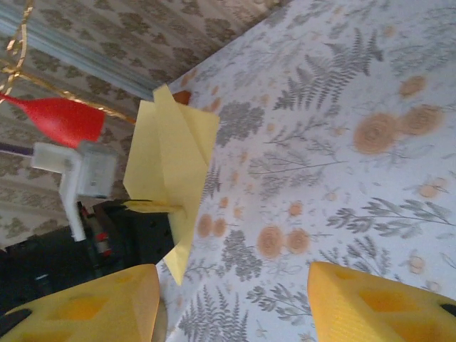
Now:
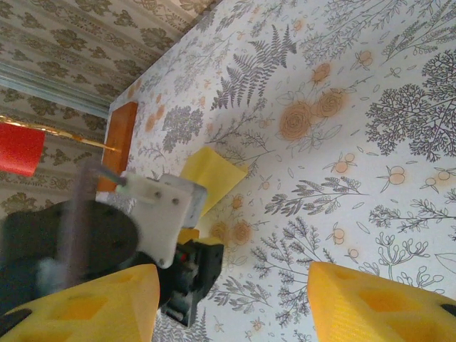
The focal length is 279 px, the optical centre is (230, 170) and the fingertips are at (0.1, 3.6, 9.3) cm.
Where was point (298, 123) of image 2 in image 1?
[378, 137]
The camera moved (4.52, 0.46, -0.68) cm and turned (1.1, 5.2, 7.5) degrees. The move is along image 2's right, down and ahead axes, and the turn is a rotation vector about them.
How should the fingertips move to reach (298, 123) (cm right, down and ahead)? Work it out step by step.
In image 1: (378, 137)
Lens distortion: small
With the camera's turn undone = (378, 137) rotated by (-1.1, -5.2, -7.5) degrees = (342, 127)
Parallax in x = 342 - 298 = 44 px
Pixels from centre = 342 - 230 = 112 px
Depth = (focal length · move right - pixels from centre · move ahead) / parallax = (279 · 4.52 - 112 · (-0.68)) / 44 = (1261.08 - (-76.16)) / 44 = 1337.24 / 44 = 30.4 cm
Right of the camera = (x - centre x) · depth / focal length = (298 - 230) · 30.4 / 279 = 7.4 cm
Down from the camera = (y - centre y) · depth / focal length = (123 - 170) · 30.4 / 279 = -5.1 cm
From the fingertips = (right, down, depth) - fingertips = (7.4, -5.1, 30.4) - (0.1, 3.6, 9.3) = (7.3, -8.7, 21.1) cm
Between the fingers? no
